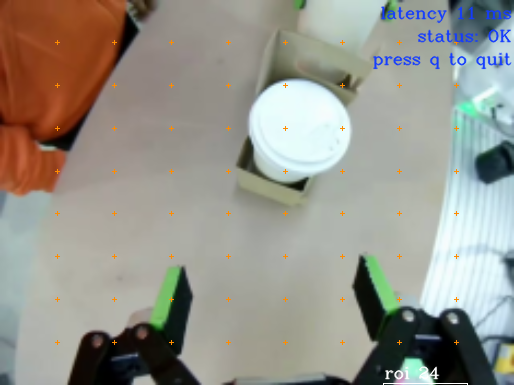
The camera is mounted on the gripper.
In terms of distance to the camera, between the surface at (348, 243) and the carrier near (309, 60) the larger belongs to the surface at (348, 243).
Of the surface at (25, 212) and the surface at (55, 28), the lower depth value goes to the surface at (55, 28).
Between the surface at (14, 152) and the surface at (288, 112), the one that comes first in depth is the surface at (288, 112).
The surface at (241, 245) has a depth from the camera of 39 centimeters.
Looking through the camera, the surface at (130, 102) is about 44 centimeters away.
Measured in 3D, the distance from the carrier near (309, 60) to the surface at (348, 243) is 26 centimeters.
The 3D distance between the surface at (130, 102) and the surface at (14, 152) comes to 21 centimeters.
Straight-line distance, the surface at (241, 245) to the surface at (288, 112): 21 centimeters.
